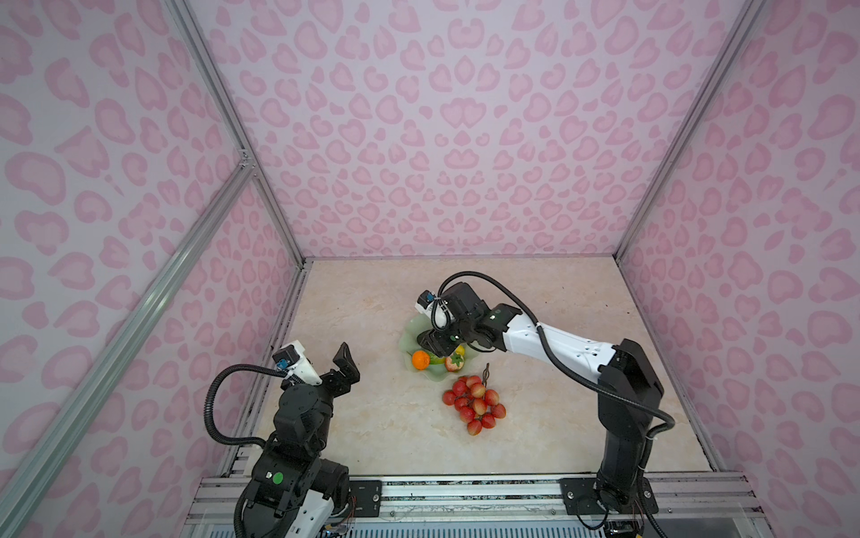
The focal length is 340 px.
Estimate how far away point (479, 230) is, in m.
1.18
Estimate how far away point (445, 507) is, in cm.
73.8
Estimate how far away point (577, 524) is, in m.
0.71
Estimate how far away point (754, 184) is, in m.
0.74
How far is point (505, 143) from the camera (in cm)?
95.0
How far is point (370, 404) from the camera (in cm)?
89.1
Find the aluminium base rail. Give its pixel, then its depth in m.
(702, 505), 0.741 m
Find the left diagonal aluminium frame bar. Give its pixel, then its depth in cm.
(244, 170), 90.4 cm
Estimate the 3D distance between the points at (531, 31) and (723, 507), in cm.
114.2
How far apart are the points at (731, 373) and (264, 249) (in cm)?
133.0
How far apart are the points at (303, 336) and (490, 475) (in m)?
0.66
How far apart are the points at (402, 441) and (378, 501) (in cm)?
13.7
